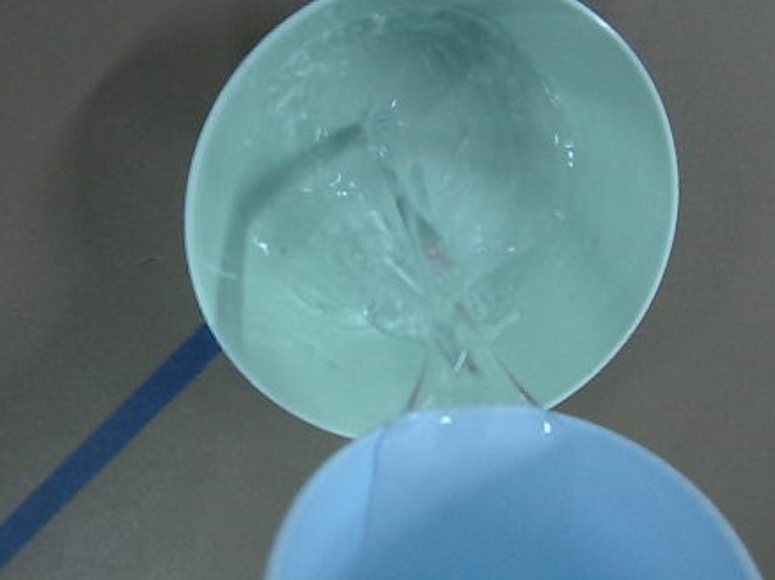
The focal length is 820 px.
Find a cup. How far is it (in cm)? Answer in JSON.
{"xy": [431, 188], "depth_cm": 23.3}
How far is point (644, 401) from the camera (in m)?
0.276
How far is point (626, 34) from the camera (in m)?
0.234
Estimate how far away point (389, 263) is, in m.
0.237
